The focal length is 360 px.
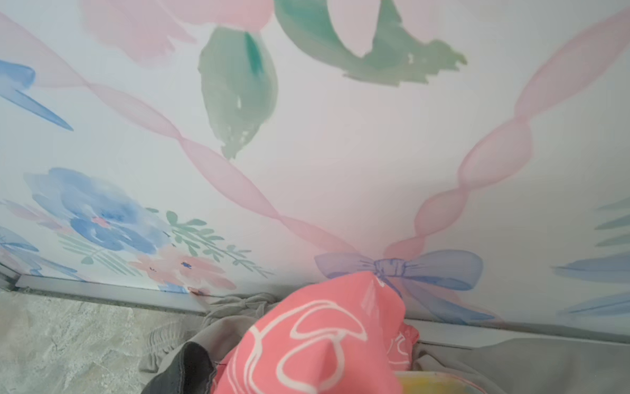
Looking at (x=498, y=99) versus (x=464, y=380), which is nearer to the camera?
(x=498, y=99)

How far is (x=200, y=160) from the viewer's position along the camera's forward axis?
0.857 ft

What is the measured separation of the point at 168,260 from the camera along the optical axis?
410 mm

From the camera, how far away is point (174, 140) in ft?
0.826

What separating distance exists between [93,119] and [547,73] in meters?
0.272

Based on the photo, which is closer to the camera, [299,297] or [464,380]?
[299,297]

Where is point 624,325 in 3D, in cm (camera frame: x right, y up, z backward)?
(25.3, -10.0, -29.2)

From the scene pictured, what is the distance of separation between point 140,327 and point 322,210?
0.325m

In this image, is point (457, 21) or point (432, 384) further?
point (432, 384)

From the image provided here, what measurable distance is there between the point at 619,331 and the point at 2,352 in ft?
2.468

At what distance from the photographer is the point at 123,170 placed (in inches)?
11.52

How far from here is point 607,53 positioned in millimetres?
154

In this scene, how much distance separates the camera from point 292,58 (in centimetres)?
18.6

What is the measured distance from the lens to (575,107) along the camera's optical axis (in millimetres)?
172

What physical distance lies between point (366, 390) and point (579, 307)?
11.01 inches

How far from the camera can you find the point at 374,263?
31.1 centimetres

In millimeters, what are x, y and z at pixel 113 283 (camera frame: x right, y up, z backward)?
(-308, -125, -519)
